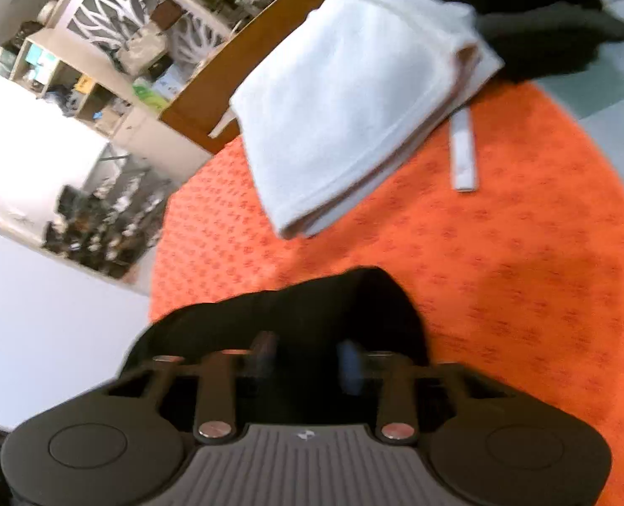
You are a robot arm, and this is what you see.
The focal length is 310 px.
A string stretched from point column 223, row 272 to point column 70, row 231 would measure 9.8 feet.
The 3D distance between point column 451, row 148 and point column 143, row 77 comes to 8.0 feet.
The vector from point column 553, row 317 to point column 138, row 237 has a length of 10.2 feet.
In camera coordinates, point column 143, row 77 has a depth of 6.0 feet.
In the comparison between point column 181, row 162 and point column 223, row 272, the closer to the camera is point column 223, row 272.
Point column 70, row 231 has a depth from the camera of 7.7 feet.
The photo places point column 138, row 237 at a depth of 8.8 feet.
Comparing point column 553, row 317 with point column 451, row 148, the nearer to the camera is point column 553, row 317.
